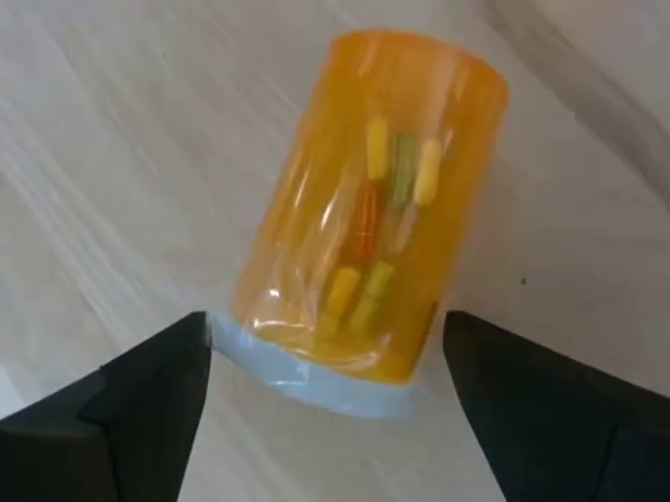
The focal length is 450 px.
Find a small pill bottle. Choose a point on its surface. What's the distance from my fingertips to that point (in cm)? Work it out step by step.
Where the fingertips would meet: pixel (330, 334), depth: about 11.0 cm
Small pill bottle: pixel (323, 328), depth: about 8.5 cm
Forward = object depth - fingertip depth = 8.5 - 11.0 = -2.5 cm
Right of the fingertips: about -0.4 cm
Down from the fingertips: about -0.5 cm
Distance = sqrt(forward^2 + right^2 + down^2) = sqrt((-2.5)^2 + (-0.4)^2 + (-0.5)^2) = 2.6 cm
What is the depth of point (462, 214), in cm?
8.8
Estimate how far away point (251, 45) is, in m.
0.126
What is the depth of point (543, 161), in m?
0.103
